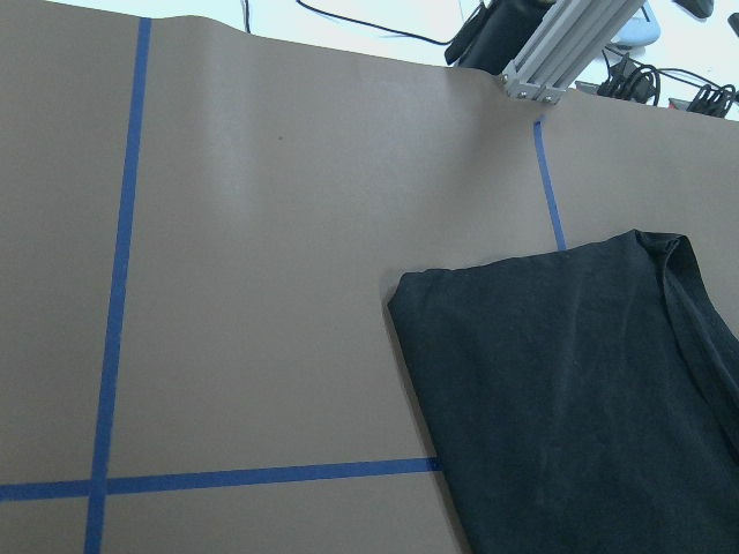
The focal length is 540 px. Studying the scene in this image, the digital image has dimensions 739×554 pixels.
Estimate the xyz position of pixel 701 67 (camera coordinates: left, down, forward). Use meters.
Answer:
(-0.561, -0.360, 0.904)

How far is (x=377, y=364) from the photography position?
42.8 centimetres

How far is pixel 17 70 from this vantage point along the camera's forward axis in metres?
0.430

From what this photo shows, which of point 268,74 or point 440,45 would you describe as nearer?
point 268,74

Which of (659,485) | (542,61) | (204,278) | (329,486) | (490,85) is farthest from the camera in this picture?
(490,85)

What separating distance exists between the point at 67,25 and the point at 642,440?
2.004 feet

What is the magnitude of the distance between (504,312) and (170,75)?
359mm

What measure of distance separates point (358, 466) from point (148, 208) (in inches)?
10.03

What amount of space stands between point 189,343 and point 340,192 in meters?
0.185

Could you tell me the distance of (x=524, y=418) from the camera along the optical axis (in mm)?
435

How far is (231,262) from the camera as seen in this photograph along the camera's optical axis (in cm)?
42.3

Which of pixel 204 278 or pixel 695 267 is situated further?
pixel 695 267

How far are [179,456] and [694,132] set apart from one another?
2.248 feet

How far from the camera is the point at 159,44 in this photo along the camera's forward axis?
0.480 m

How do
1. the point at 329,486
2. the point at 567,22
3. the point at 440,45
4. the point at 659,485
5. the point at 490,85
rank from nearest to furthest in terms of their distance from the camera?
the point at 329,486
the point at 659,485
the point at 567,22
the point at 490,85
the point at 440,45

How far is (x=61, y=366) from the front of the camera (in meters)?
0.359

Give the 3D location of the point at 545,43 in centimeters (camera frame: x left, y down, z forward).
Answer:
(-17.1, -23.1, 52.2)

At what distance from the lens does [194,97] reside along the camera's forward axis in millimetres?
470

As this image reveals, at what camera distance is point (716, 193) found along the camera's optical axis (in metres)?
0.636

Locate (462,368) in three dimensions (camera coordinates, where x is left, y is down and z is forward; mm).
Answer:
(-75, 72, 436)

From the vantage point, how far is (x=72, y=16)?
0.463 meters

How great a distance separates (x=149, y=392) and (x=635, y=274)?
46.0 centimetres

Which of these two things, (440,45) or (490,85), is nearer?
(490,85)
